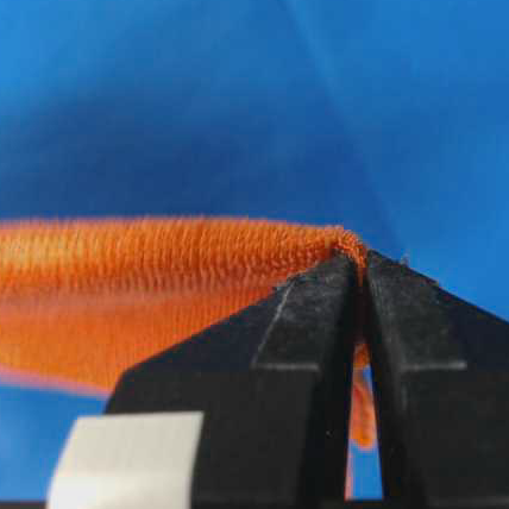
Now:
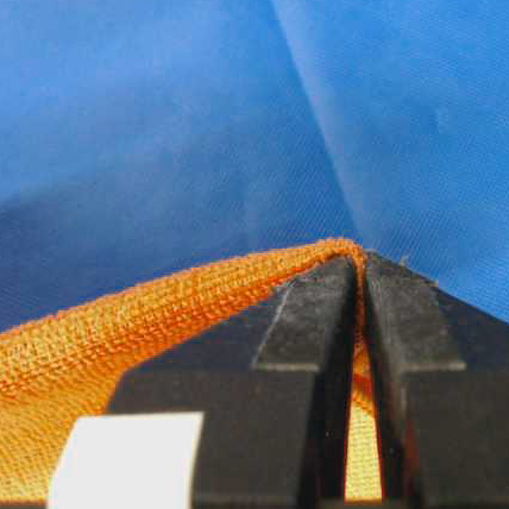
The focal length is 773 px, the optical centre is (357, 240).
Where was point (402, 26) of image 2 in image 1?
[380, 9]
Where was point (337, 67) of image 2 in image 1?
[333, 42]
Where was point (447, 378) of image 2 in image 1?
on the gripper
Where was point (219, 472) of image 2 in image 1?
on the gripper
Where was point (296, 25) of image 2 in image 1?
[301, 15]
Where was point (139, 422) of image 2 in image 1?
on the gripper
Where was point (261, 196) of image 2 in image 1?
[283, 138]
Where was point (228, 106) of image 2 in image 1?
[255, 76]
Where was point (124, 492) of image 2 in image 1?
on the gripper
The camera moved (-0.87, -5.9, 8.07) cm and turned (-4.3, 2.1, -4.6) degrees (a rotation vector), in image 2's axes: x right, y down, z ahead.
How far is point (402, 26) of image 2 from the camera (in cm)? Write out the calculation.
Match in image 1: (380, 9)
Lens distortion: small
Without the rotation = (380, 9) rotated by (4.3, -2.1, 4.6) degrees = (373, -54)
Disparity in y = -54 - 26 = -80 px
Pixels from centre = -54 - 240 = -294 px
Depth = (focal length * move down - pixels from centre * move ahead) / disparity = (773 * (-5.9) - (-294) * 8.07) / (-80) = (-4560.7 - (-2372.58)) / (-80) = -2188.12 / (-80) = 27.4 cm
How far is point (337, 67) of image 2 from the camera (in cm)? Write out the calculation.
Match in image 1: (333, 42)
Lens distortion: small
Without the rotation = (333, 42) rotated by (4.3, -2.1, 4.6) degrees = (322, -24)
Disparity in y = -24 - 67 = -91 px
Pixels from centre = -24 - 240 = -264 px
Depth = (focal length * move down - pixels from centre * move ahead) / disparity = (773 * (-5.9) - (-264) * 8.07) / (-91) = (-4560.7 - (-2130.48)) / (-91) = -2430.22 / (-91) = 26.7 cm
